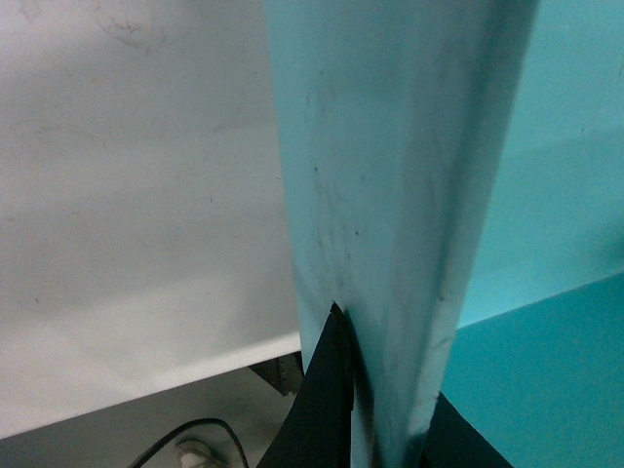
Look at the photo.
Find the depth of the white table located at column 127, row 195. Answer in a sentence. If it isn't there, say 'missing'.
=> The z-distance from the camera to the white table located at column 127, row 195 is 208 millimeters.
